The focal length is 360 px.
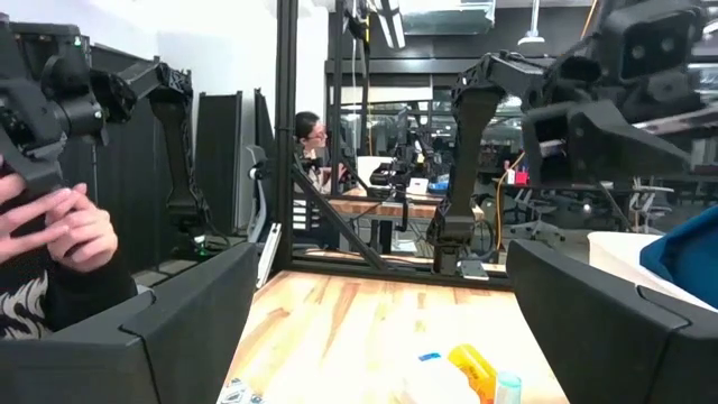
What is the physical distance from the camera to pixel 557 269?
8.4 cm

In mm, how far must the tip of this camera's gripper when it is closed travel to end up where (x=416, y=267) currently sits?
715

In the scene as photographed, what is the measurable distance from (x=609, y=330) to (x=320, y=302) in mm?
615

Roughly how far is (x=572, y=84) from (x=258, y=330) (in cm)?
50.4

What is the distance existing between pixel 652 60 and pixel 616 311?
29.0cm

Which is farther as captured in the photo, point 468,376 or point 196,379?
point 468,376

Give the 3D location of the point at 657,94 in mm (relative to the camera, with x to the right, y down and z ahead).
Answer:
(220, -78, 264)

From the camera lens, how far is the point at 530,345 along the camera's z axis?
52.5 cm

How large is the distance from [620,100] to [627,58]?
0.030 m

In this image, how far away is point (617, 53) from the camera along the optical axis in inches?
10.69

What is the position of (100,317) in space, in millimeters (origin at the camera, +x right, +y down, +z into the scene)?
(-46, 21, 64)

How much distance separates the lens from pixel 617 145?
23.3 cm

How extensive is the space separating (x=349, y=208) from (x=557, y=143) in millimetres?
1575

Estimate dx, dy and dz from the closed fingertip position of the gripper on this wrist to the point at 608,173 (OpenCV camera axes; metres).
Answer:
(0.160, -0.037, 0.137)

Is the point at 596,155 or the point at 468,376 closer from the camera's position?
the point at 596,155

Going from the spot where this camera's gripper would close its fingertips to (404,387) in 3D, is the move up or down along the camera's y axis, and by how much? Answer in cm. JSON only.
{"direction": "down", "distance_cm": 19.7}

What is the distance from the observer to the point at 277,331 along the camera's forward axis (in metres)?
0.541

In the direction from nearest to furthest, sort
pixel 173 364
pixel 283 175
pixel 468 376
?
pixel 173 364 < pixel 468 376 < pixel 283 175

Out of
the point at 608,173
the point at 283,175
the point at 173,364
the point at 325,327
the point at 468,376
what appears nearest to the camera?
the point at 173,364

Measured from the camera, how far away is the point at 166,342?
0.065 metres

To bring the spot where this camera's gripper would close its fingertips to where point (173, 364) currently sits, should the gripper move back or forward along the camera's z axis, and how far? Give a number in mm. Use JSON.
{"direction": "back", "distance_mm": 42}

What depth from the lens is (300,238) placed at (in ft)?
2.977

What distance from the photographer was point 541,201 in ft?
15.705

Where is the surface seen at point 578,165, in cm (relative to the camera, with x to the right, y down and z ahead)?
(16.2, -2.6, 26.6)

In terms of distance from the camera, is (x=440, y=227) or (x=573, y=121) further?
(x=440, y=227)

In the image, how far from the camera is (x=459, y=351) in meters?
0.420
